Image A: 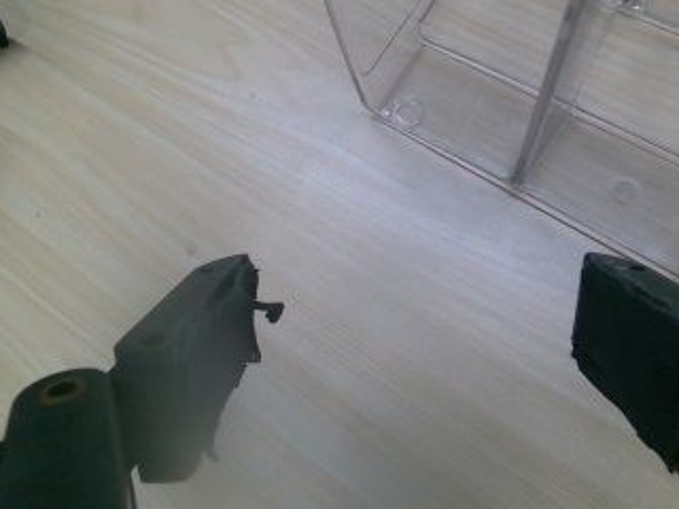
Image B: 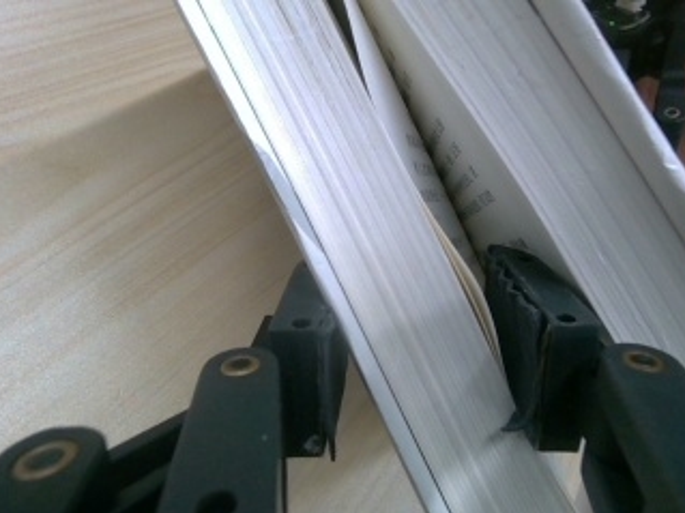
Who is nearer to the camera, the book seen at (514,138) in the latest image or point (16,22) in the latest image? The book seen at (514,138) in the latest image.
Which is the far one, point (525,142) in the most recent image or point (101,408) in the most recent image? Point (101,408) in the most recent image.
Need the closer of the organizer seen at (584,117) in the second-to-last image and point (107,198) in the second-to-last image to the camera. The organizer seen at (584,117) in the second-to-last image.
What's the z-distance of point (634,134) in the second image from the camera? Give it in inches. 3.3in.
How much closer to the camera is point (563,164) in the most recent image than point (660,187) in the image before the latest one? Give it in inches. 3.6in.
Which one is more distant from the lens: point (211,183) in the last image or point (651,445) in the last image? Point (211,183) in the last image.
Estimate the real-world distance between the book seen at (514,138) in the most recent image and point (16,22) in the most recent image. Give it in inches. 7.8in.
